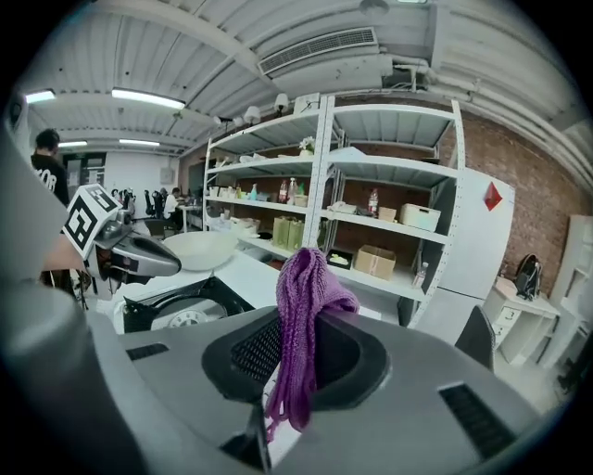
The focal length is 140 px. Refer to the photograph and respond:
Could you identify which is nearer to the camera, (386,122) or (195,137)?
(386,122)

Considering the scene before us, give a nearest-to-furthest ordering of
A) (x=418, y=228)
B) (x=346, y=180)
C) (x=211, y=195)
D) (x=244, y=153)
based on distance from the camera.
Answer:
(x=418, y=228), (x=346, y=180), (x=211, y=195), (x=244, y=153)

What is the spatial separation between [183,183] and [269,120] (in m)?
4.328

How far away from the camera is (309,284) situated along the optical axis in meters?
0.096

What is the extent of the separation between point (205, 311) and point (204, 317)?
15 mm

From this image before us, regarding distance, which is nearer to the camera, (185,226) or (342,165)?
(342,165)

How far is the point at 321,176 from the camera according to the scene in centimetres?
101.9

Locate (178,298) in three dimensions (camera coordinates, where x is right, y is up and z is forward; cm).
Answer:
(-22.4, -11.2, 20.6)

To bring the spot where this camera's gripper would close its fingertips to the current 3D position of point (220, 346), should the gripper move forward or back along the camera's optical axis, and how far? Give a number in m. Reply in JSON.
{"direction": "back", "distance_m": 0.058}

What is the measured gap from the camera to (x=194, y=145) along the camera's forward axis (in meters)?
3.529

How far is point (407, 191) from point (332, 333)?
5.474 feet

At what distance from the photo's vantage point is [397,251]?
4.366ft

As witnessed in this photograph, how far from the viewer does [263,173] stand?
1.886m

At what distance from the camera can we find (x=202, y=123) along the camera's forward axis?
256.9cm

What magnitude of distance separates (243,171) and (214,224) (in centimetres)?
89.0

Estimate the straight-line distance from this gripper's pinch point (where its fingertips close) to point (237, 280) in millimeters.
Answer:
408

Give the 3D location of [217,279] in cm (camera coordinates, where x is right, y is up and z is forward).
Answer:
(-18.6, -9.5, 29.4)

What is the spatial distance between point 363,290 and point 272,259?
4.083 ft

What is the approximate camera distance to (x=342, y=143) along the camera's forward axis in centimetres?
136.9

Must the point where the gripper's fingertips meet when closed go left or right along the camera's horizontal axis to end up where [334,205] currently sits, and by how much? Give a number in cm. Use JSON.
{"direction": "right", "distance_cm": 29.7}

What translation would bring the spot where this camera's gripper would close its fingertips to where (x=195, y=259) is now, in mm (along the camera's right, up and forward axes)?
(-323, -15, 292)

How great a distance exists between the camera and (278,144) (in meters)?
1.757

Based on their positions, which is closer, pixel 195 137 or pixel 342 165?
pixel 342 165

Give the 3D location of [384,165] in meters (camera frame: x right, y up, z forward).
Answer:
(0.624, 0.520, 0.840)

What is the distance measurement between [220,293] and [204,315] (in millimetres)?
62

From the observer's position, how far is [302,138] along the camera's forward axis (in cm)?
151.1

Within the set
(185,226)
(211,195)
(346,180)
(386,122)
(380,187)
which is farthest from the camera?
(185,226)
